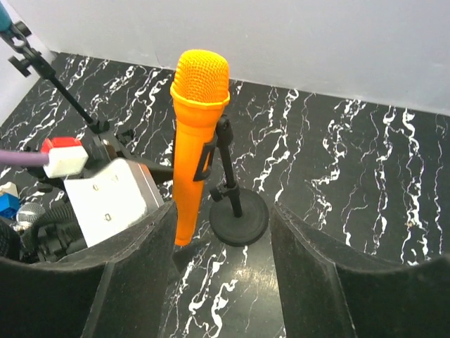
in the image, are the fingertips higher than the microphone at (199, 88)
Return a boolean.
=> False
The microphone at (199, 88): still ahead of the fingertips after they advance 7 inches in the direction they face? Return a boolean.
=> False
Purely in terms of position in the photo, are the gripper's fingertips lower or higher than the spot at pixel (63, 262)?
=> Higher
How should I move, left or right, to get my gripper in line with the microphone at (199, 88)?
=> left
